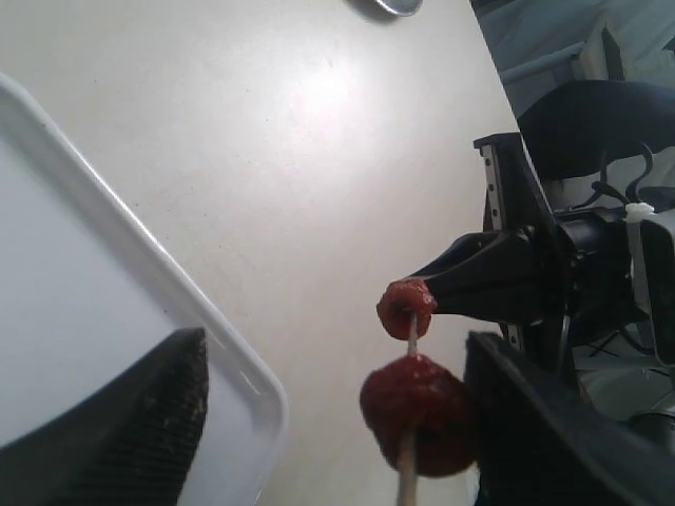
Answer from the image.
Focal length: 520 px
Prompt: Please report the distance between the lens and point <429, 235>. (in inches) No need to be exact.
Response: Approximately 21 in

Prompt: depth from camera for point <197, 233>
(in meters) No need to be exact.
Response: Approximately 0.31 m

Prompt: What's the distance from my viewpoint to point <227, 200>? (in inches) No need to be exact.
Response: Approximately 13 in

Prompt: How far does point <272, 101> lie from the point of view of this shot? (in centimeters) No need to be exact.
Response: Approximately 38 cm

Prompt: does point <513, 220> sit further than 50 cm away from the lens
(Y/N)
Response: N

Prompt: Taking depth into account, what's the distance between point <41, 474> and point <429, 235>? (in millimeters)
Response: Approximately 481 mm

